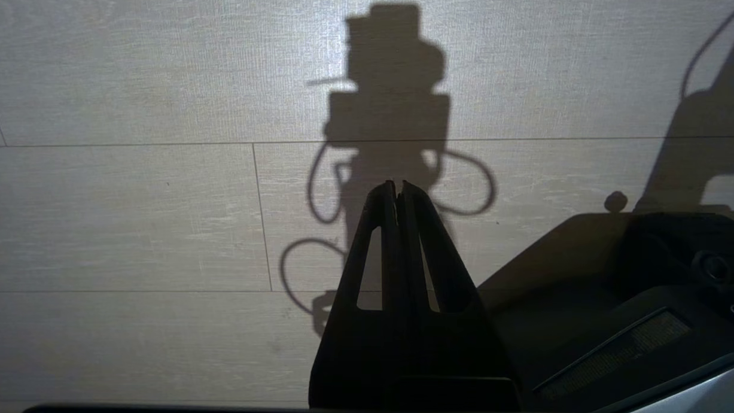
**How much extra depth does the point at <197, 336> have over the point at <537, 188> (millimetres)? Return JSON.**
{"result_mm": 83}

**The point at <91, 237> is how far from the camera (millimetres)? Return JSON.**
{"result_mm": 479}

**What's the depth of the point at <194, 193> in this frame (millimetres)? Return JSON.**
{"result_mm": 455}

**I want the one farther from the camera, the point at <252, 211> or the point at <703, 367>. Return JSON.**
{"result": "point at <252, 211>"}

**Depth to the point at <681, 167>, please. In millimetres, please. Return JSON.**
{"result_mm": 442}

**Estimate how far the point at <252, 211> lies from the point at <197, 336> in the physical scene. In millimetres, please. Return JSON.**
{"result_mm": 214}

